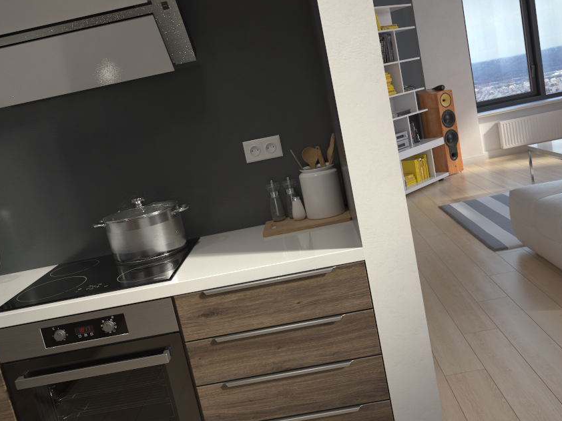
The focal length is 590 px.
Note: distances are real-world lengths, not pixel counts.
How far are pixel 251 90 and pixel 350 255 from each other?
2.78ft

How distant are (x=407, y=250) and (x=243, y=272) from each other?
50cm

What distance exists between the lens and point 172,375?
6.16 feet

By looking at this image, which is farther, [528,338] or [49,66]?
[528,338]

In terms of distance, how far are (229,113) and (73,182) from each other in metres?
0.69

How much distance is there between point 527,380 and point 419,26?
18.9ft

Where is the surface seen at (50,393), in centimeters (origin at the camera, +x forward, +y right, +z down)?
(191, -74, 59)

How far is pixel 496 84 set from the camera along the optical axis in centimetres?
787

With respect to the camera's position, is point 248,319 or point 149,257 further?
point 149,257

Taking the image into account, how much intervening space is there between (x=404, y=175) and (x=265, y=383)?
16.9ft

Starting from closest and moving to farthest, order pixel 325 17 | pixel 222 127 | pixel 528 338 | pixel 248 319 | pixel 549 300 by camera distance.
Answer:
pixel 325 17, pixel 248 319, pixel 222 127, pixel 528 338, pixel 549 300

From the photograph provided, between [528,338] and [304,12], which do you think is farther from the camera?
[528,338]

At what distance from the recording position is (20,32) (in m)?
2.03

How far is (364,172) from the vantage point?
1.73 m

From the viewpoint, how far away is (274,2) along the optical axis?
87.3 inches

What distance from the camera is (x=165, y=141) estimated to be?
233 cm

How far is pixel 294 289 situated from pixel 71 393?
0.80 metres

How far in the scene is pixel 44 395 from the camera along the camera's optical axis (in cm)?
191

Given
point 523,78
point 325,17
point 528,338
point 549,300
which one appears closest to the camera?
point 325,17

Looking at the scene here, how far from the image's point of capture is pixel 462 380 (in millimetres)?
2548

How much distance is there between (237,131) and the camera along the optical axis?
232cm

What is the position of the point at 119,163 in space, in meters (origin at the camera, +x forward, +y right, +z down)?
(2.36, -0.64, -0.19)

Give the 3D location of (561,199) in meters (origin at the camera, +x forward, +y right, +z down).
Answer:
(3.43, 1.63, -0.06)
